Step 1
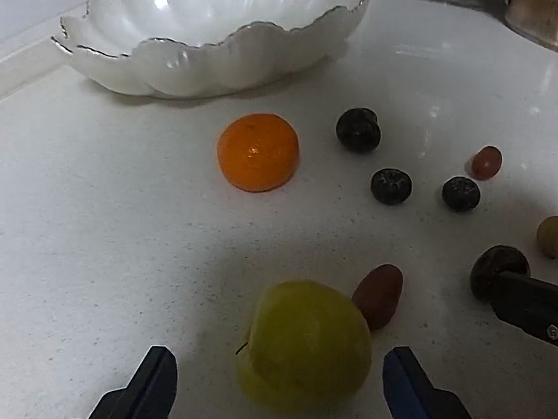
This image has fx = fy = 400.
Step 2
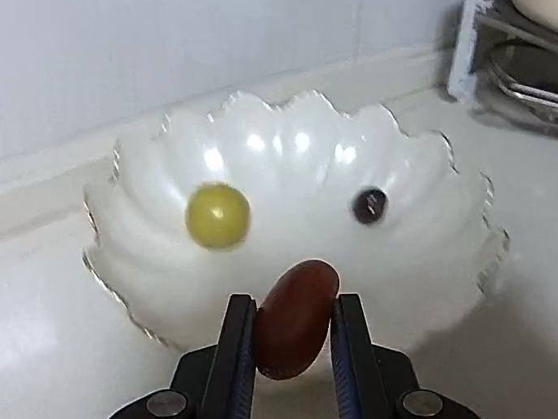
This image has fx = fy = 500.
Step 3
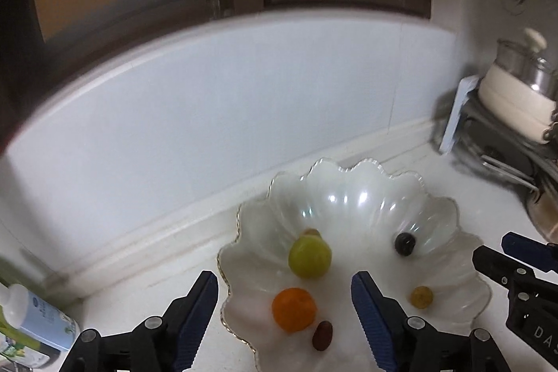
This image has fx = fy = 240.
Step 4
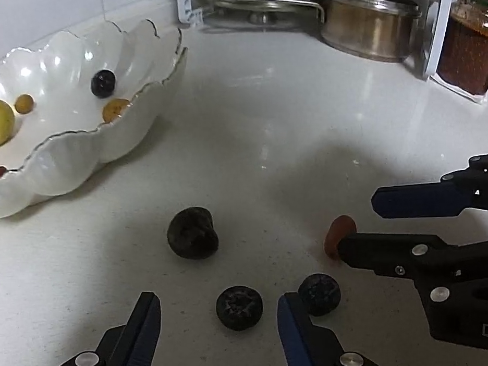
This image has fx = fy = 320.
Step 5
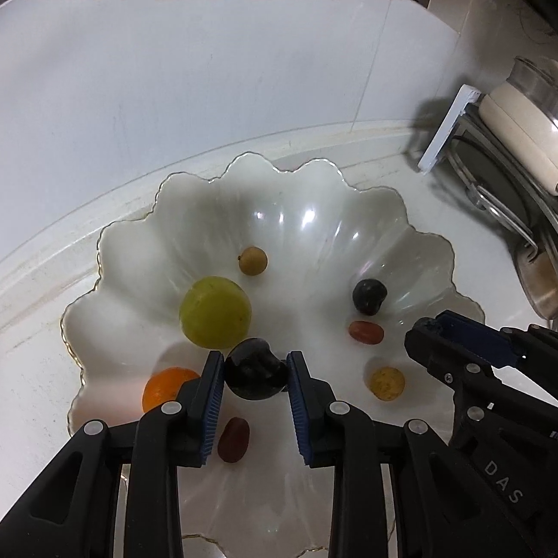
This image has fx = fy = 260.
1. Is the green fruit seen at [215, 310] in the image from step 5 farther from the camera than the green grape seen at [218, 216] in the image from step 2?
Nope.
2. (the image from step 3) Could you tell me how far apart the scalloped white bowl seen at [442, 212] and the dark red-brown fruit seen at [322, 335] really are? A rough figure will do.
About 202 mm.
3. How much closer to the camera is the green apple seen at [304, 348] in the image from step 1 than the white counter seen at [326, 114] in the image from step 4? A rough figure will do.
161 mm.
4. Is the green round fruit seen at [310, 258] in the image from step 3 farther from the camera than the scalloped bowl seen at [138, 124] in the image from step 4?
Yep.
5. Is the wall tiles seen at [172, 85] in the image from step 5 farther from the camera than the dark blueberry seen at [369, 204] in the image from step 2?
Nope.
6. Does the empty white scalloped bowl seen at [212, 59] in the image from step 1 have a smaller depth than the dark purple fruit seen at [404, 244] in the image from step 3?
Yep.
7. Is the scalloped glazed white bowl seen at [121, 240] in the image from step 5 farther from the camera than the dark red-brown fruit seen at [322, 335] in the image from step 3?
Nope.
